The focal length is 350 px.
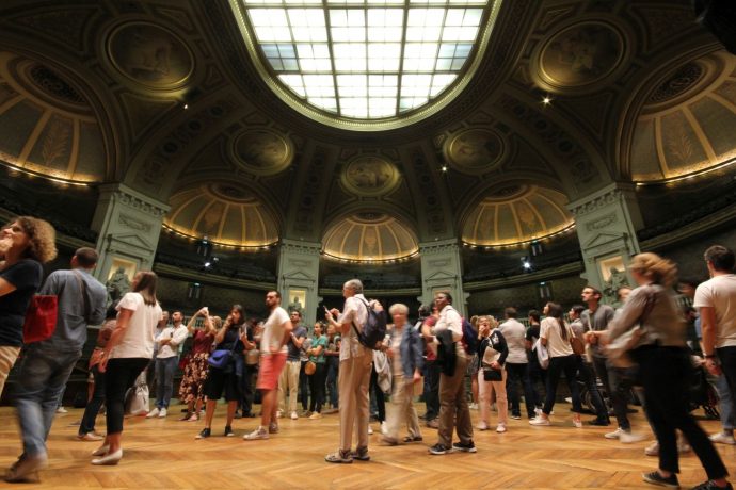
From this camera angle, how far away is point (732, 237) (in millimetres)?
10789

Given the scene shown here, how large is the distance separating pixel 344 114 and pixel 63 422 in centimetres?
1397

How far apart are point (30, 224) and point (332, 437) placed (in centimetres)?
354

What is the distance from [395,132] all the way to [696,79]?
10.6m

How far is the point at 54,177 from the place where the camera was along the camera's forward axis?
45.0 ft

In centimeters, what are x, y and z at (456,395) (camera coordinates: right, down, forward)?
(84, 144, 334)

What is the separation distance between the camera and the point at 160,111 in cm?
1337

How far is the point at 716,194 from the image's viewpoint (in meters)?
11.7

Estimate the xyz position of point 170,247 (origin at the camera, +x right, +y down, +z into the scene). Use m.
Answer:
(-10.78, 0.15, 19.14)

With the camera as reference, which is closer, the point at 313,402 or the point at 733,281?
the point at 733,281

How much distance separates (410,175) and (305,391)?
12.5m

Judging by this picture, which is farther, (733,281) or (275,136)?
(275,136)

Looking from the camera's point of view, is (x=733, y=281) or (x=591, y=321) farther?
(x=591, y=321)

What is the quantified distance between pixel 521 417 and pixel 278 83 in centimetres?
1358

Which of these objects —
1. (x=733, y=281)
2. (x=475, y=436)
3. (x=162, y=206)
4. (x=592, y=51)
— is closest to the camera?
(x=733, y=281)

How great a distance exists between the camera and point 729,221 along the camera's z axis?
35.0 ft

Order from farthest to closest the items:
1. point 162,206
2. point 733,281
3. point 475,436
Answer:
point 162,206, point 475,436, point 733,281

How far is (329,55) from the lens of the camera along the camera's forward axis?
12805 mm

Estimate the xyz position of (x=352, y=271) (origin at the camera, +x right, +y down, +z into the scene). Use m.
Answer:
(-1.01, 1.71, 22.98)

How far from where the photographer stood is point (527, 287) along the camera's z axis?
18891 millimetres

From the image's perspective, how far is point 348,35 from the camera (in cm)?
1209

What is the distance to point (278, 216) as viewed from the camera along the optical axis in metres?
17.5

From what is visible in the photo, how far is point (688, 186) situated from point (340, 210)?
46.9ft
